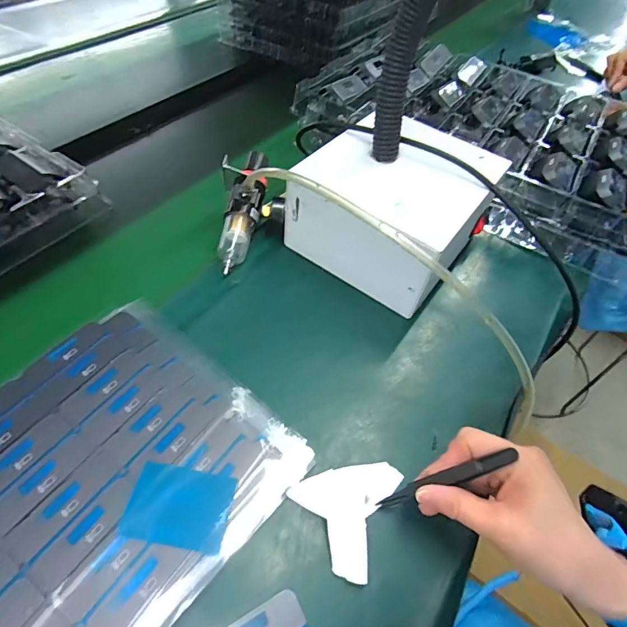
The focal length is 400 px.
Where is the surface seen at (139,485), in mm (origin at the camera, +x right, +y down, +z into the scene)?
(-126, 124, 290)

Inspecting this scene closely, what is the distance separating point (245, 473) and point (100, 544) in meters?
0.103

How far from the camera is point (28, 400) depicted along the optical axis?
32.1 centimetres

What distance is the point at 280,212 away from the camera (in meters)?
0.447

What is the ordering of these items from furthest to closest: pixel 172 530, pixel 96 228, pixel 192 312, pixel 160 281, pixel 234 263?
pixel 160 281
pixel 96 228
pixel 234 263
pixel 192 312
pixel 172 530

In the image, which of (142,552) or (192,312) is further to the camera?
(192,312)

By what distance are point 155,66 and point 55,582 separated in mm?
939

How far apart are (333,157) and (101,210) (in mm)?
294

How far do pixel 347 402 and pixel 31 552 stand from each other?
254mm

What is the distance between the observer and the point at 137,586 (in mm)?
256

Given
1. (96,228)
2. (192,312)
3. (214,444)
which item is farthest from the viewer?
(96,228)

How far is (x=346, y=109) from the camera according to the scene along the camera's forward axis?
53.4cm

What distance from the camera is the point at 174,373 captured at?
34.7cm

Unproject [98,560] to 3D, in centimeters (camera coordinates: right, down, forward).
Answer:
(-14.0, 16.2, 26.2)

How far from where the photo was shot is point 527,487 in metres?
0.249

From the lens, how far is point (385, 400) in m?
0.373

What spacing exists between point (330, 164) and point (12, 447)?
1.288 ft

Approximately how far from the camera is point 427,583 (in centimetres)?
28.6

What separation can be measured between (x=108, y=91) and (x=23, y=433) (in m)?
0.757

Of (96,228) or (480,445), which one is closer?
(480,445)

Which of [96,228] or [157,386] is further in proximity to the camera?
[96,228]

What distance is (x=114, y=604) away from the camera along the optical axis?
9.86 inches

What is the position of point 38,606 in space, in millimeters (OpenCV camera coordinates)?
(-169, 180, 247)
